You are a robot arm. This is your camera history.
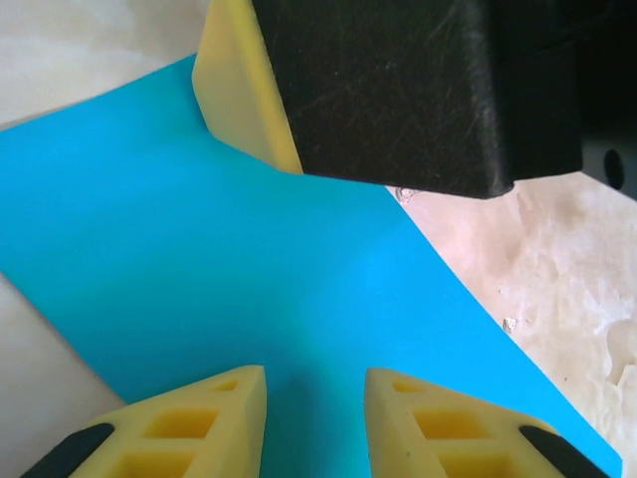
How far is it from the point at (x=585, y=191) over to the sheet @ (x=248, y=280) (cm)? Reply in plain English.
21.0 centimeters
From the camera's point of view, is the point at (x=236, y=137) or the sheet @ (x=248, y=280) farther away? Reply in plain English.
I think the sheet @ (x=248, y=280).
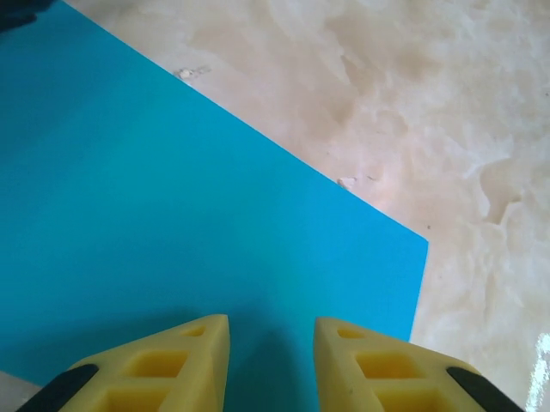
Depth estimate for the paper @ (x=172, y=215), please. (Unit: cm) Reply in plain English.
I'd say 10.5 centimeters.
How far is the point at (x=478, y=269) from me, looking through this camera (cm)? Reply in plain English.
Around 15.7 centimeters.
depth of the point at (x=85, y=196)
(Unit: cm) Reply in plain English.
Approximately 9.6 centimeters.
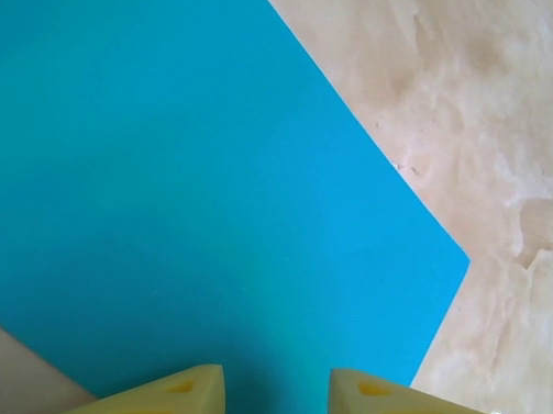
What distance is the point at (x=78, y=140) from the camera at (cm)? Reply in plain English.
Depth: 8.6 centimeters.
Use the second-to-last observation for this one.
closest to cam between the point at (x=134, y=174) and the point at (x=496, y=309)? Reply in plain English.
The point at (x=134, y=174) is closest.
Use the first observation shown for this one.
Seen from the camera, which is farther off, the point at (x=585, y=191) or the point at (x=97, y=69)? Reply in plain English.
It's the point at (x=585, y=191).
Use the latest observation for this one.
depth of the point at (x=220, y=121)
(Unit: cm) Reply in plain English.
Somewhere near 10.6 centimeters.
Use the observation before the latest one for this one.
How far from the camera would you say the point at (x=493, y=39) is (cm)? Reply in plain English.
It's 21.2 centimeters away.
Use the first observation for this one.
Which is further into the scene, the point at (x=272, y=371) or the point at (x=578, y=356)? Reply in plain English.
The point at (x=578, y=356), I'd say.
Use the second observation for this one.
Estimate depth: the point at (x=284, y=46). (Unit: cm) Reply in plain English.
Maybe 14.0 centimeters.
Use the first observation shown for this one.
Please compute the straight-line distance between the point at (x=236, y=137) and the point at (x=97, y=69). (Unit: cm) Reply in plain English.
Best guess: 4.2 centimeters.
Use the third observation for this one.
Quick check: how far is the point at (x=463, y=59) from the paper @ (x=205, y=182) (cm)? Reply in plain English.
approx 12.8 centimeters
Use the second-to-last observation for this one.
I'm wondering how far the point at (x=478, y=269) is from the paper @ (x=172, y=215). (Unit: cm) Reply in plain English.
About 14.0 centimeters apart.
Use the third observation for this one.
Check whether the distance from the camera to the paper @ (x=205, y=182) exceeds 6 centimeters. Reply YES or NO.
YES
